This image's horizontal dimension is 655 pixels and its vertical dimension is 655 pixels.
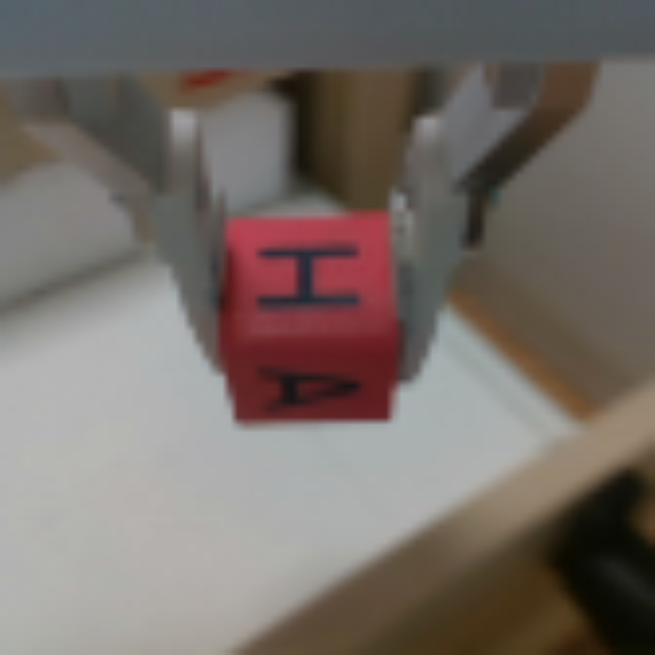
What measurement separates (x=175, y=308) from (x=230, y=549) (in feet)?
0.382

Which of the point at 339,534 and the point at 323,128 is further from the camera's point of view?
the point at 323,128

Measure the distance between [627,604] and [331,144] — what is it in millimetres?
262

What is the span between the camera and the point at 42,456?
0.301 meters

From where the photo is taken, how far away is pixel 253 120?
38.5cm

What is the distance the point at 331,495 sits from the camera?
0.294 metres

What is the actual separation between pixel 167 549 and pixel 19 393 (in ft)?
0.303

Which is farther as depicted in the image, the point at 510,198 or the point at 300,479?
the point at 510,198

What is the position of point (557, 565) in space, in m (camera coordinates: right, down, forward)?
(0.065, 0.069, 0.242)

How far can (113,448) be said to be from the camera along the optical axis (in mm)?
304

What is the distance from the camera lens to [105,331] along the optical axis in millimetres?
343

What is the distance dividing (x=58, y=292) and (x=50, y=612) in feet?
0.473

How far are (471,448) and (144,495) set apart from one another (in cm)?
12.2

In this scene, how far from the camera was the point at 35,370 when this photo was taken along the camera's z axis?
0.328 meters

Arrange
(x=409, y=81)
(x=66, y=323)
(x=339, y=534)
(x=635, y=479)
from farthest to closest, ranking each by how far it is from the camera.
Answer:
(x=409, y=81), (x=66, y=323), (x=339, y=534), (x=635, y=479)

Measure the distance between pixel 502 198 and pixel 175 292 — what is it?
0.644 feet

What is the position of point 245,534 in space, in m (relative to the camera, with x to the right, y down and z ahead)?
(-0.031, 0.071, 0.283)

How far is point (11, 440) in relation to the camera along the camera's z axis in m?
0.306

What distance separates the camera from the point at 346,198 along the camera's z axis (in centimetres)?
42.1

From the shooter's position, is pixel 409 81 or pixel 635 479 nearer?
pixel 635 479

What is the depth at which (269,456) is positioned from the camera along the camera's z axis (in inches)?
11.96

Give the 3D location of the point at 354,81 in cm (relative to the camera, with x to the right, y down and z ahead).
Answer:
(0.9, -11.4, 37.8)

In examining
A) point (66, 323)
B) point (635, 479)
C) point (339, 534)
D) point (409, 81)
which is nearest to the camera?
point (635, 479)
